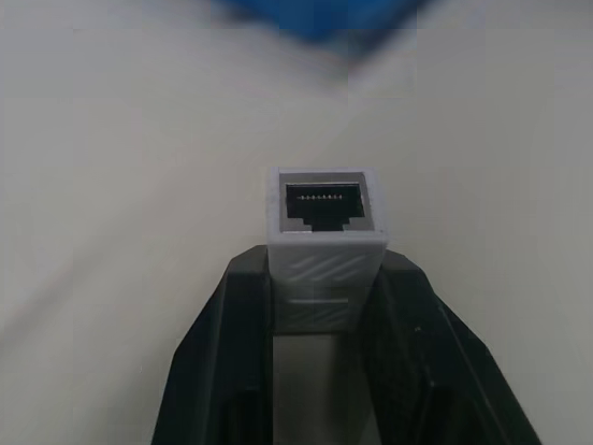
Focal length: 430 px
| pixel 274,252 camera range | 73 millimeters |
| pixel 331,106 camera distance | 141 millimeters |
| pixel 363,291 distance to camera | 81 millimeters |
